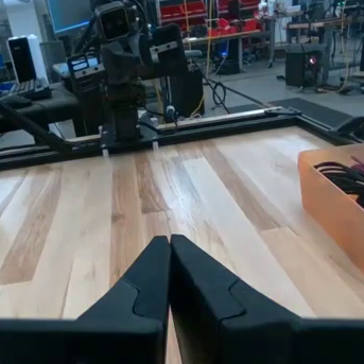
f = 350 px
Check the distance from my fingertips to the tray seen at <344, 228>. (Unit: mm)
303mm
